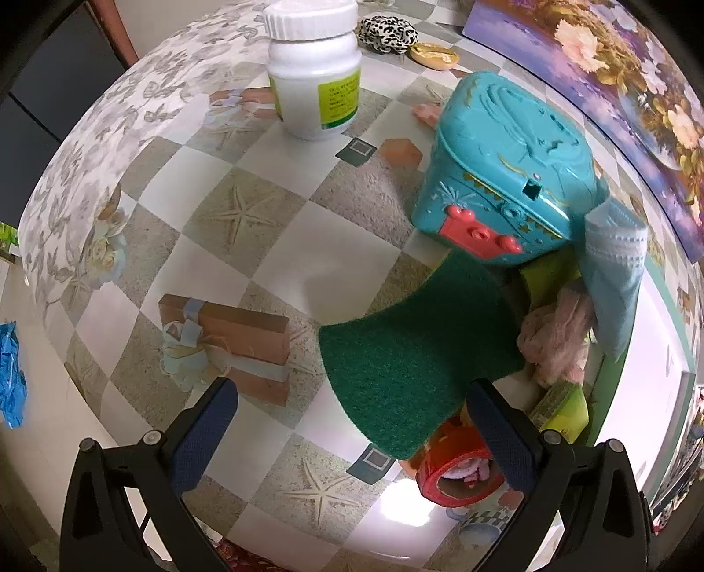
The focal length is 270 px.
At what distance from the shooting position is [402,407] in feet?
0.369

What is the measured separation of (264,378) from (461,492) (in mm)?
134

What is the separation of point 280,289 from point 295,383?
53mm

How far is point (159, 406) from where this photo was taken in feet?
0.447

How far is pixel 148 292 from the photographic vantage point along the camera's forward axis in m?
0.147

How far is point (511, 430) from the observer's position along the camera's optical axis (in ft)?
0.226

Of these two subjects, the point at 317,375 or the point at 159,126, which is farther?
the point at 159,126

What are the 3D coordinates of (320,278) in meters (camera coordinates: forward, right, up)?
(0.152, -0.017, 0.014)

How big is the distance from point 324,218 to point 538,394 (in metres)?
0.185

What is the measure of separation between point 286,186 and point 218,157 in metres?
0.066

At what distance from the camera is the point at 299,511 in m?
0.129

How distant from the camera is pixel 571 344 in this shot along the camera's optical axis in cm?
8.8

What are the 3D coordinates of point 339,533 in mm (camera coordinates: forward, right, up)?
(127, -8, -149)

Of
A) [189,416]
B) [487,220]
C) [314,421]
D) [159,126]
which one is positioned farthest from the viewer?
[159,126]

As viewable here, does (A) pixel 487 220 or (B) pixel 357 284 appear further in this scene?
(B) pixel 357 284

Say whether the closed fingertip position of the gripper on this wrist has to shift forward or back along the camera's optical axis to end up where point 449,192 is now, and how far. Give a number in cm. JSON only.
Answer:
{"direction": "back", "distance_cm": 2.6}

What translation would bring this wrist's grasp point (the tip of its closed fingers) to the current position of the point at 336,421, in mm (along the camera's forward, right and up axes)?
(10, -8, -32)

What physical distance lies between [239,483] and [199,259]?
0.145m

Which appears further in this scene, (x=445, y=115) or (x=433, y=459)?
(x=433, y=459)

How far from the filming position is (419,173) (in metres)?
0.166

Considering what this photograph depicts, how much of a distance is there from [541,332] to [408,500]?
0.413 ft

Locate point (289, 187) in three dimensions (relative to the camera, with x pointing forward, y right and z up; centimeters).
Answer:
(16.1, -4.0, 7.4)

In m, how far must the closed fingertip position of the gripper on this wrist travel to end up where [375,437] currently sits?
0.035

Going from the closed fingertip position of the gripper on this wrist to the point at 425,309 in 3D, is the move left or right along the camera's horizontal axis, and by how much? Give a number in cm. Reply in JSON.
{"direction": "right", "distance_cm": 3.5}

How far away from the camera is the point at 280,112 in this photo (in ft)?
0.475

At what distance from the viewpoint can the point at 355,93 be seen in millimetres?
135

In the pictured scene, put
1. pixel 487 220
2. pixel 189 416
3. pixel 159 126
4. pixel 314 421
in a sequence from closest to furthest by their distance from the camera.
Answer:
pixel 189 416 < pixel 487 220 < pixel 314 421 < pixel 159 126
